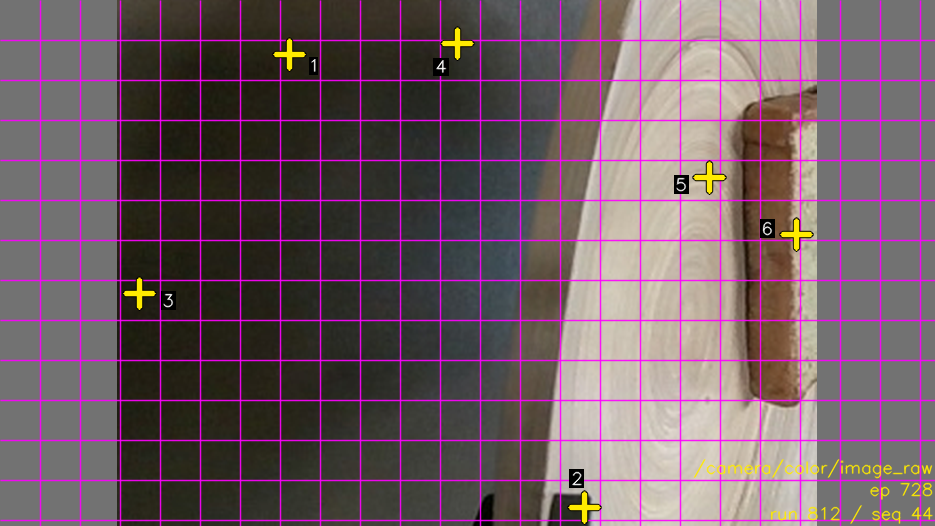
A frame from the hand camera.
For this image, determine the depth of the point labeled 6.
26.5 centimeters.
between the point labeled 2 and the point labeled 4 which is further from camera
The point labeled 4.
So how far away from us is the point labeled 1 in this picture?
19.4 centimeters.
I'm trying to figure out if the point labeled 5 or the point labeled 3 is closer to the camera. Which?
The point labeled 3.
